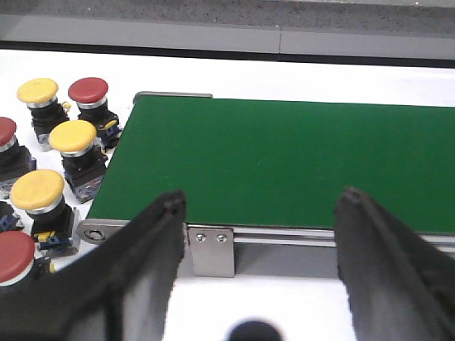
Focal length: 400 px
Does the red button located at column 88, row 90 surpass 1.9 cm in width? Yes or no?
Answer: Yes
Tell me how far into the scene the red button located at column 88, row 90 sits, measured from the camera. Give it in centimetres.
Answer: 40.4 cm
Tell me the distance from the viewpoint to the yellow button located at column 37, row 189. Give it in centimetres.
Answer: 31.2 cm
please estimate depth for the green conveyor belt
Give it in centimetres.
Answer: 34.5 cm
